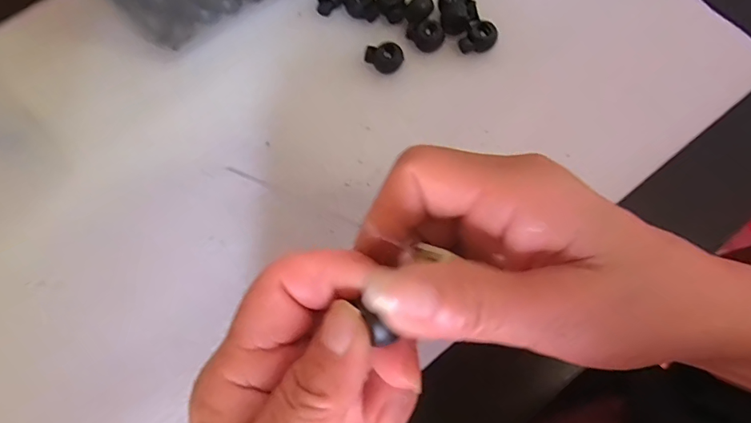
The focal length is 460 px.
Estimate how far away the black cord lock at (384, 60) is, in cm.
28.6
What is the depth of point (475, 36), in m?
0.285
